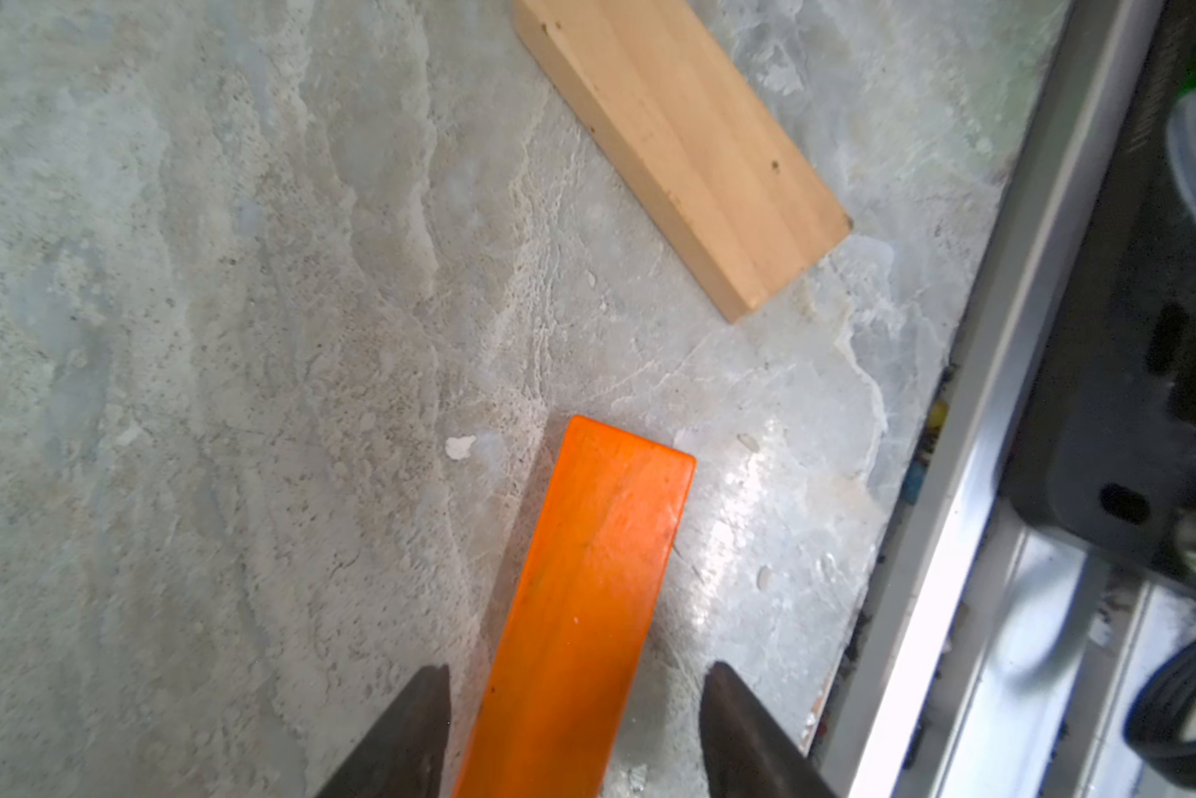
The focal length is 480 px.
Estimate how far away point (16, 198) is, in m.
0.12
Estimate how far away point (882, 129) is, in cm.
12.7
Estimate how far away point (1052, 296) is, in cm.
11.6
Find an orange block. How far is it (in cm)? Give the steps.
Location: (564, 665)
Edges: (509, 614), (639, 654)
Size in the image = sqrt((639 - 509)^2 + (654 - 614)^2) = 136 px
True size: about 2.7 cm
Distance from the camera = focal length * true size / size in the image = 480 * 2.7 / 136 = 9.5 cm
